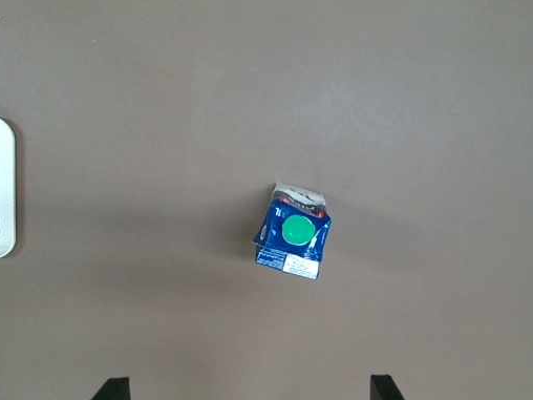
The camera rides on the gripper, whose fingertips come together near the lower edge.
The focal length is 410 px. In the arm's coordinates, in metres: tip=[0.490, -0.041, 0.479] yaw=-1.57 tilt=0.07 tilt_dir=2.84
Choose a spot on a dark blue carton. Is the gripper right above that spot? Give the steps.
Dark blue carton: pixel (290, 240)
Where the gripper would land: (270, 242)
Offset right in the image ≈ 0.022 m
Offset up in the image ≈ 0.002 m
Image right, in the arm's axes = (cos(yaw), sin(yaw)) = (cos(-1.57), sin(-1.57)) = (0.001, -1.000)
Image up, in the arm's axes = (-sin(yaw), cos(yaw)) = (1.000, 0.001)
Move = offset right · image right + offset up · image up = 0.022 · (0.001, -1.000) + 0.002 · (1.000, 0.001) = (0.002, -0.022) m
New position = tip + move = (0.490, -0.041) + (0.002, -0.022) = (0.492, -0.063) m
Length of the move = √(0.002² + (-0.022)²) = 0.022 m
Lined up (within 0.02 m)? 0.022 ≥ 0.02, so no
